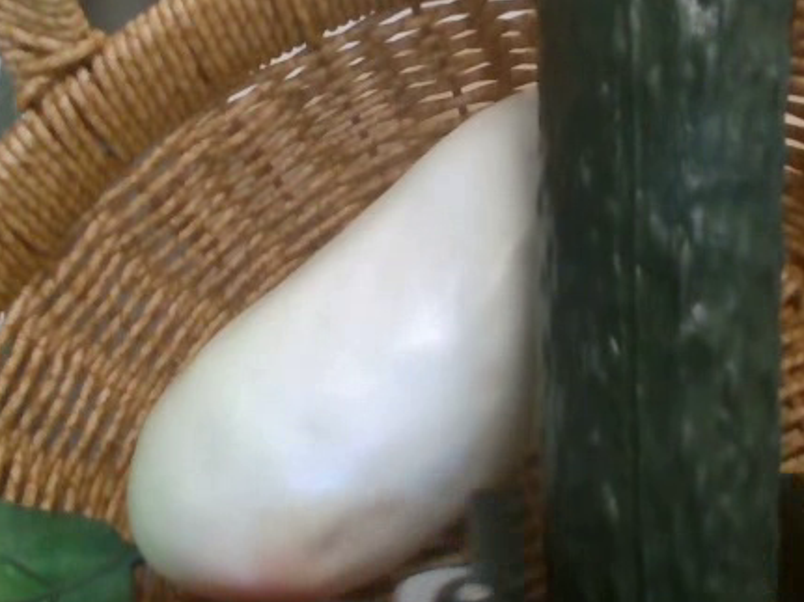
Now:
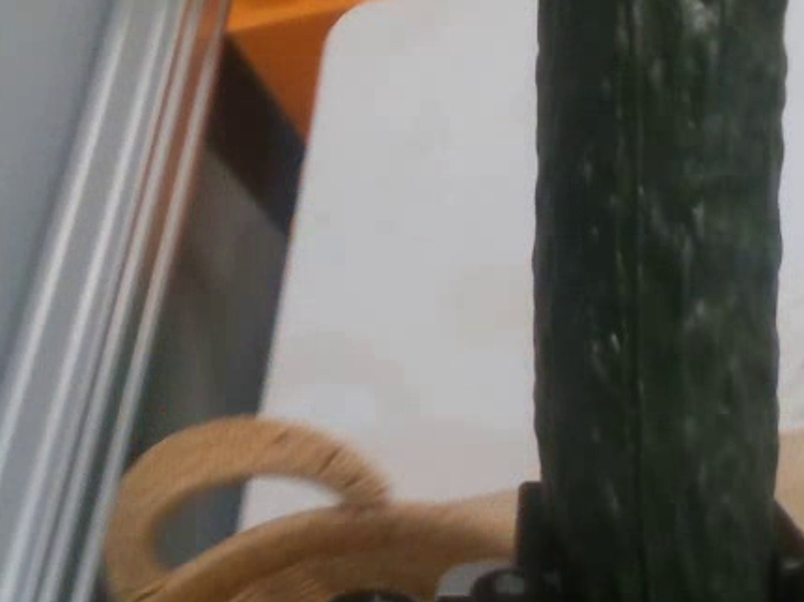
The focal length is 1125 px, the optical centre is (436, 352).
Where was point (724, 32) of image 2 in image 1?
moved
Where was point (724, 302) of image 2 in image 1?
moved
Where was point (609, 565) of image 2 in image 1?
moved
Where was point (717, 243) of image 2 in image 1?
moved
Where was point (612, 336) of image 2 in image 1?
moved
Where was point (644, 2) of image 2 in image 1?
moved
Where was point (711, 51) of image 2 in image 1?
moved
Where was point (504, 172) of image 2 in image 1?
out of view
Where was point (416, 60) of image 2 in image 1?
out of view
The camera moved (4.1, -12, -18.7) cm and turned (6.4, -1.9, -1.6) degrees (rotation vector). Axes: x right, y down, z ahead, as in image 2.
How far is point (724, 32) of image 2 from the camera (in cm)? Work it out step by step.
Same point in image 1: it moved, so can't triangulate
Depth by eye ≈ 12.7 cm
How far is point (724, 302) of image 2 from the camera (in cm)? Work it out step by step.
Same point in image 1: it moved, so can't triangulate
Depth by eye ≈ 13.2 cm
